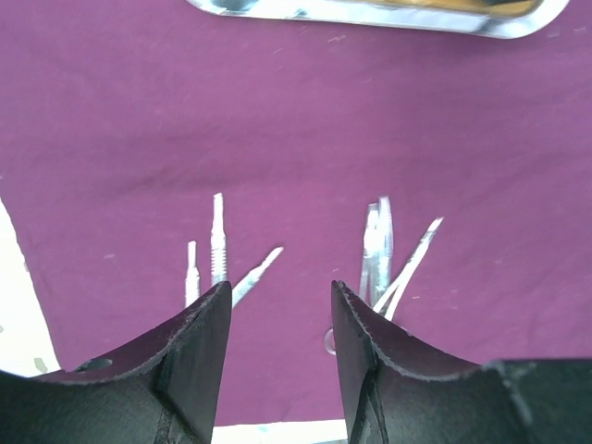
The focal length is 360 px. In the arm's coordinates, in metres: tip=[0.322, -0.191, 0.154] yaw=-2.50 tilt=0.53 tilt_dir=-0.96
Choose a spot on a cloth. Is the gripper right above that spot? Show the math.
Cloth: at (144, 106)
Going straight down, the gripper lands at: (285, 201)
Error right in the picture ≈ -0.099 m
Error up in the picture ≈ 0.069 m
Picture right, in the arm's axes = (cos(yaw), sin(yaw)) = (cos(-2.50), sin(-2.50)) = (-0.801, -0.598)
Picture up, in the arm's axes = (-sin(yaw), cos(yaw)) = (0.598, -0.801)
Move = error right × picture right + error up × picture up = -0.099 × (-0.801, -0.598) + 0.069 × (0.598, -0.801) = (0.121, 0.004) m
New position = tip + move = (0.322, -0.191) + (0.121, 0.004) = (0.443, -0.187) m
Distance to move = √(0.121² + 0.004²) = 0.121 m
Lined up (within 0.02 m)? 0.121 ≥ 0.02, so no
